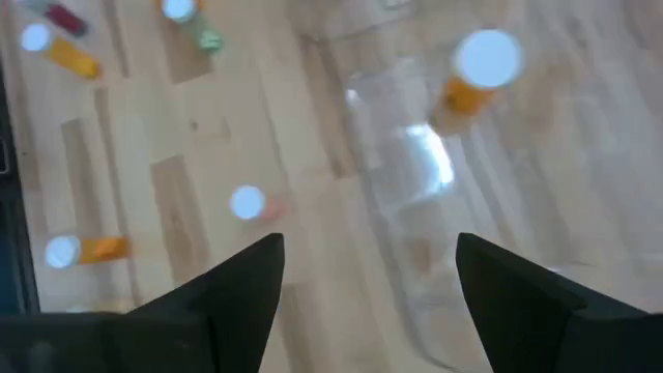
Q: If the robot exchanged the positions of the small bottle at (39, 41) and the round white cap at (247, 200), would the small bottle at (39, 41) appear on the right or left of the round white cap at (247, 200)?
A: right
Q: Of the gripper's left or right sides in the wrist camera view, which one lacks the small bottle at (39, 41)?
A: right
